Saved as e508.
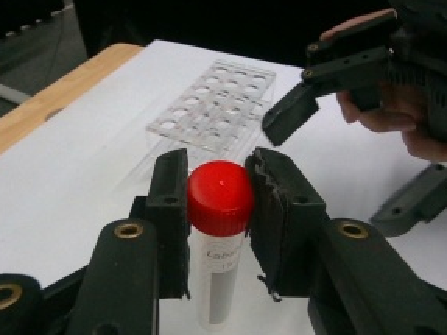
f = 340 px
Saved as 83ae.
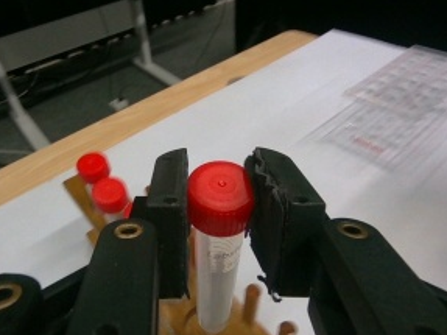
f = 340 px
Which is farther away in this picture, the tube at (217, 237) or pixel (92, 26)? Pixel (92, 26).
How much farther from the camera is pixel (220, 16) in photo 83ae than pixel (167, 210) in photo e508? 2444mm.
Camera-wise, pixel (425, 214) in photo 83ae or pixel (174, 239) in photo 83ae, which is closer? Pixel (174, 239) in photo 83ae.
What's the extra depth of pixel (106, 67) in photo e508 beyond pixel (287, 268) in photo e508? 515mm.
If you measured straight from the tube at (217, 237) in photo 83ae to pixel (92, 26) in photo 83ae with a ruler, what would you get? 1822mm.
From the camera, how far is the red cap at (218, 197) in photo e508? 89mm.
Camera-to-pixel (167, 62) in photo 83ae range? 1970mm.
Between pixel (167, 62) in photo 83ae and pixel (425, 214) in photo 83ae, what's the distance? 1826mm.
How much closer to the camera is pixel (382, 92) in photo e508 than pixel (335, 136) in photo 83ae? 212mm.
